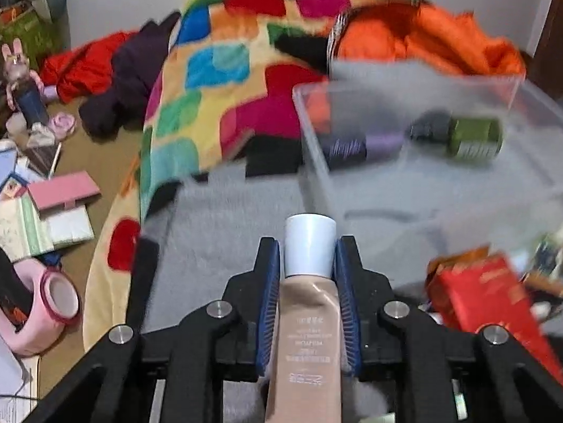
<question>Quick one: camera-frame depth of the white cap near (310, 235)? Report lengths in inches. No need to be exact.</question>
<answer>5</answer>
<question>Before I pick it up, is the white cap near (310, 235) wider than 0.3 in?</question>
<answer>Yes.</answer>
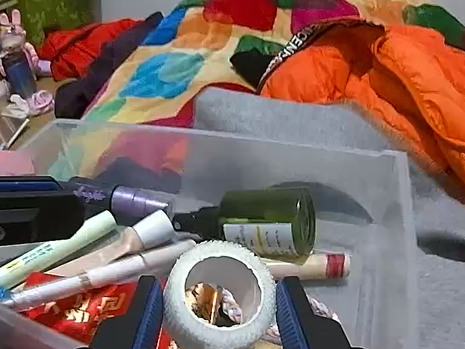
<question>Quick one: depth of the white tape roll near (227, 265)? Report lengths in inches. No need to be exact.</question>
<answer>5</answer>
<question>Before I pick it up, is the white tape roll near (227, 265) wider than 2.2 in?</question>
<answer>No.</answer>
